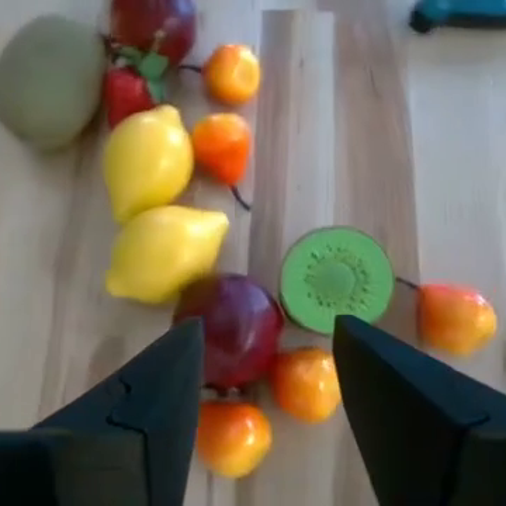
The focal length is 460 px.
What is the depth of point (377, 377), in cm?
8.1
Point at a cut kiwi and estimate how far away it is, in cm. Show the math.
Position in the image: (338, 279)
Edge pixels: (280, 293), (390, 263)
Span in the image = √((390 - 280)² + (293 - 263)²) = 114 px
Physical span ≈ 5.1 cm
Distance = focal length × physical span / span in the image = 460 × 5.1 / 114 = 20.6 cm
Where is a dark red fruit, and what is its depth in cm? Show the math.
Position in the image: (238, 308)
Edge pixels: (207, 278), (261, 379)
Span in the image = √((261 - 207)² + (379 - 278)²) = 115 px
Physical span ≈ 4.8 cm
Distance = focal length × physical span / span in the image = 460 × 4.8 / 115 = 19.2 cm
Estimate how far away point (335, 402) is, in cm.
19.7
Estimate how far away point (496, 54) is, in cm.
27.0
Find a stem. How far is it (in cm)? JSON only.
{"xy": [234, 190], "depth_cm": 24.4}
